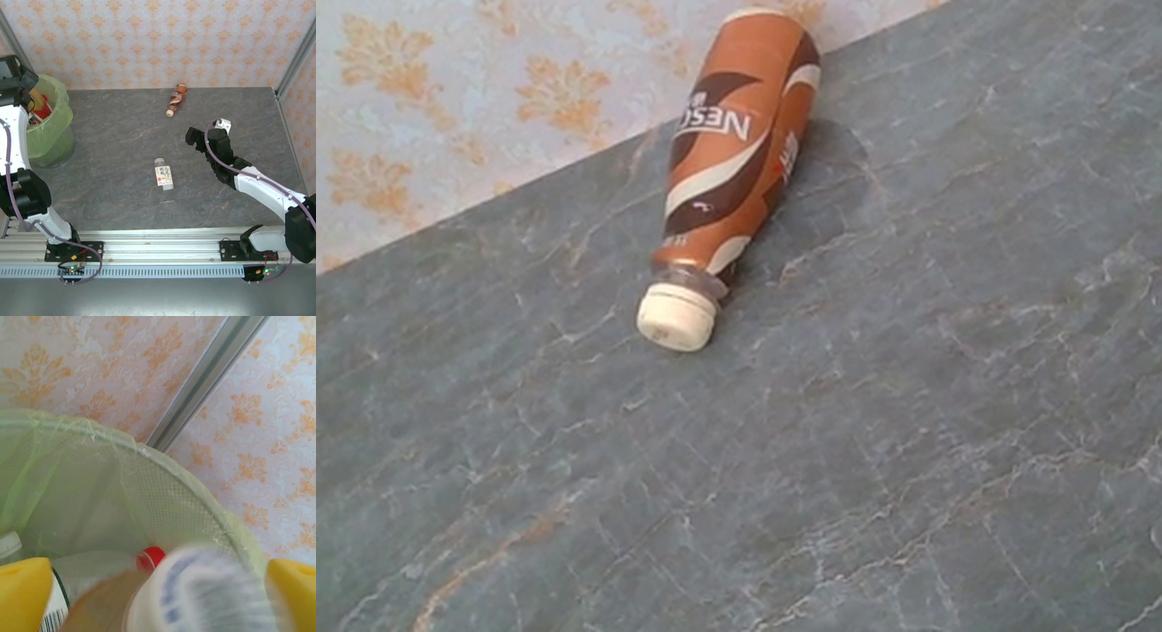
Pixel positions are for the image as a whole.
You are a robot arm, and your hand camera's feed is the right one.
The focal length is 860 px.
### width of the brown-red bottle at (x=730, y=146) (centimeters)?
Best guess: 5.1 cm.

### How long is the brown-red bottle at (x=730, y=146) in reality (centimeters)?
Estimated 16.8 cm.

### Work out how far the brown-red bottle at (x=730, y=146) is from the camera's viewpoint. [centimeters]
Estimated at 37.8 cm.

